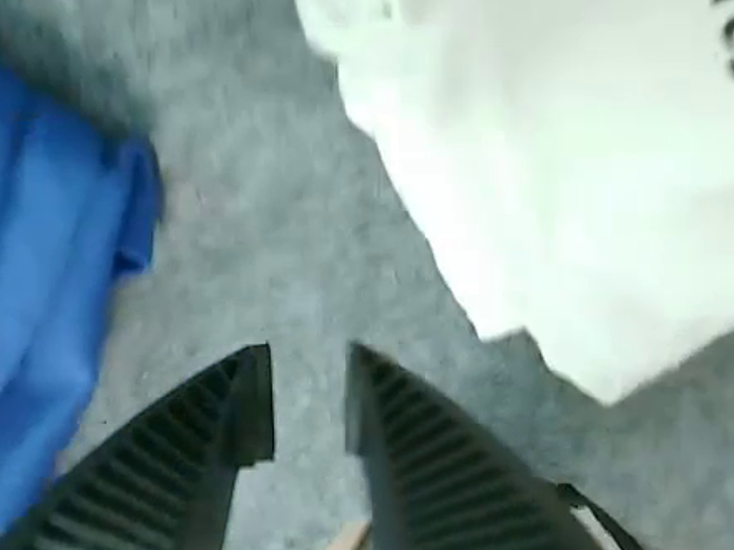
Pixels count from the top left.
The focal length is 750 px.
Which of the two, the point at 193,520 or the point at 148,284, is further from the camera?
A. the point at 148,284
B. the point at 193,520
A. the point at 148,284

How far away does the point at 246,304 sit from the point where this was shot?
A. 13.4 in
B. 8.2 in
B. 8.2 in

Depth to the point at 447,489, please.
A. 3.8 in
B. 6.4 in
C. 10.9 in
A. 3.8 in

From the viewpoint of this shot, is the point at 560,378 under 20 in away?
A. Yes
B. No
A. Yes

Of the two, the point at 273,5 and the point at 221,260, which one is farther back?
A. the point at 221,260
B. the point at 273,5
A. the point at 221,260

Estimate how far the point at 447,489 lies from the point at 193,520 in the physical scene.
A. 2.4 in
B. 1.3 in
B. 1.3 in

